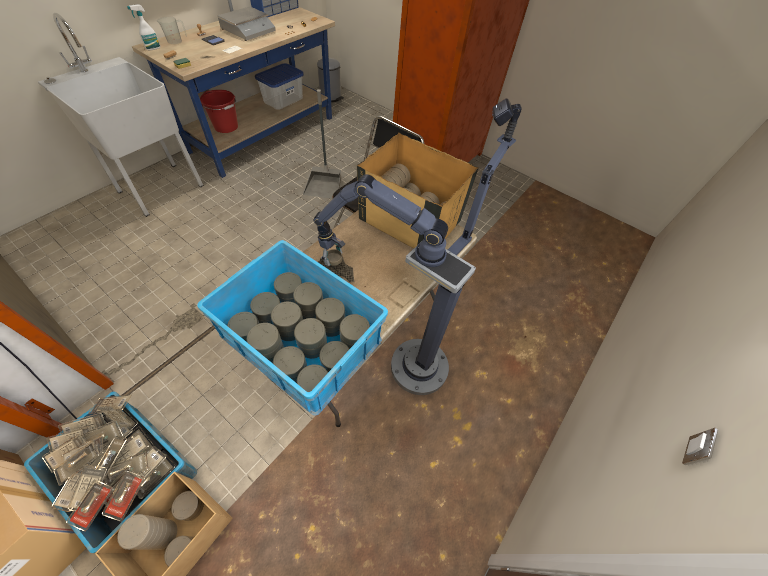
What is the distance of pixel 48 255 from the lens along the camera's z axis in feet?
8.74

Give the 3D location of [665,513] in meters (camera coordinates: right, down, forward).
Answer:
(0.671, 0.537, 0.873)

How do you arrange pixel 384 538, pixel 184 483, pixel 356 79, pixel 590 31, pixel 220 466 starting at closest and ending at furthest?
pixel 184 483 < pixel 384 538 < pixel 220 466 < pixel 590 31 < pixel 356 79

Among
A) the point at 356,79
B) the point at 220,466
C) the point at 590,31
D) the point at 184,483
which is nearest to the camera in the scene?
the point at 184,483

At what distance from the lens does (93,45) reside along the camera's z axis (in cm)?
257.0

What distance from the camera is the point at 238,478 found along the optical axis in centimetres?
189.6

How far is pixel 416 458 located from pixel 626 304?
1819 millimetres

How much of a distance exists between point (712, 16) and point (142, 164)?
4283 millimetres

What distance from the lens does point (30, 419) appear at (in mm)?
1753

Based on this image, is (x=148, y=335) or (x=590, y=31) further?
(x=590, y=31)

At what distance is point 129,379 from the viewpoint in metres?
2.17

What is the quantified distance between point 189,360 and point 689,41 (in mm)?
3707

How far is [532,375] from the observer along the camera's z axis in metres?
2.33

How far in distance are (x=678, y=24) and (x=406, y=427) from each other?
299.4 cm

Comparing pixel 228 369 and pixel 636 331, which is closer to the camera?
pixel 636 331

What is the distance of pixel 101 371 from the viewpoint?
218.4cm

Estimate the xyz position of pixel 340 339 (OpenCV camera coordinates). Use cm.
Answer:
(-17.8, 21.1, 149.9)

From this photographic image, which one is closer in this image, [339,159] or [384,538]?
[384,538]

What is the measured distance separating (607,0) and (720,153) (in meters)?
1.30

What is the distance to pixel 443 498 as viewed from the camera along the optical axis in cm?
189.7

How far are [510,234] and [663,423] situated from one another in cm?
213.1

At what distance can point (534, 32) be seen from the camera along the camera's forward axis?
9.202ft

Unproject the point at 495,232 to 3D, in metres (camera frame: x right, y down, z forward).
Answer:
(0.936, -0.466, 3.075)
